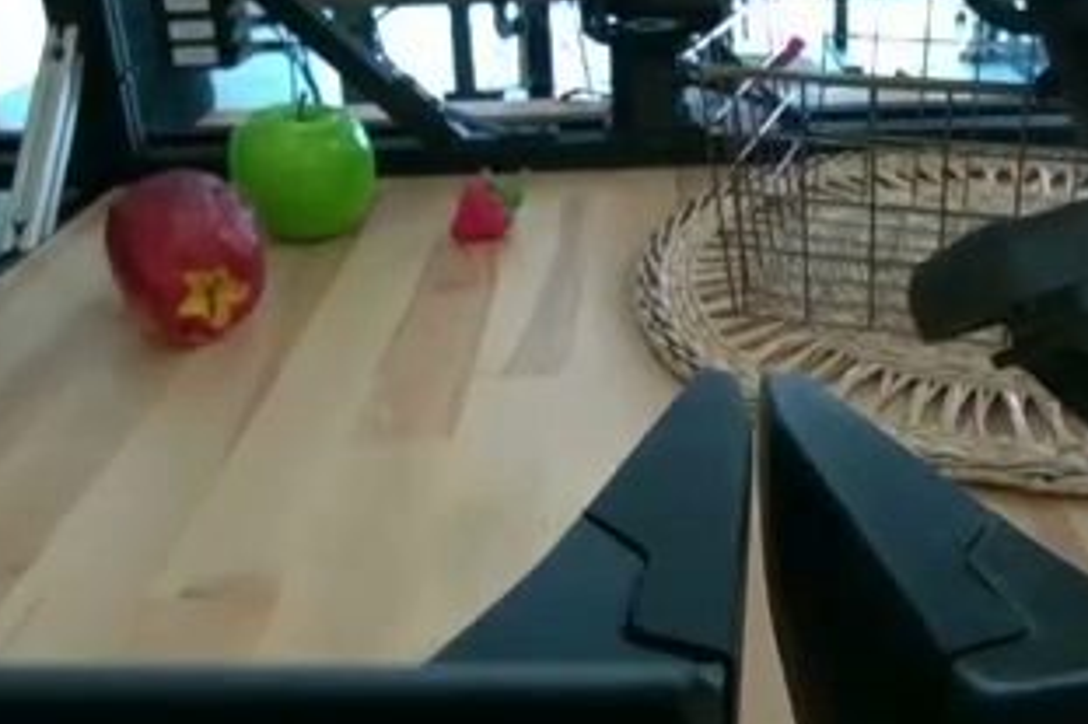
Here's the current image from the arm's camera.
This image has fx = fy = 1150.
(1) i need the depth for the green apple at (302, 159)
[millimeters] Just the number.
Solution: 619
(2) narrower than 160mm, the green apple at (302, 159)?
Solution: Yes.
